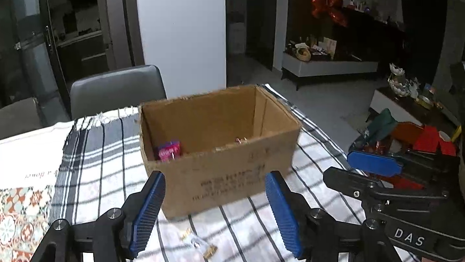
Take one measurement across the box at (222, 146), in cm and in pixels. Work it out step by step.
Physical size ≈ 20.1 cm
Opposite edges: (213, 92), (232, 201)
Apparent size = √((232 - 213)² + (201 - 92)²) = 111 px
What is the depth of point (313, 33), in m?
2.299
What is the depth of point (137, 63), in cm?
128.4
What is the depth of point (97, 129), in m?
0.543
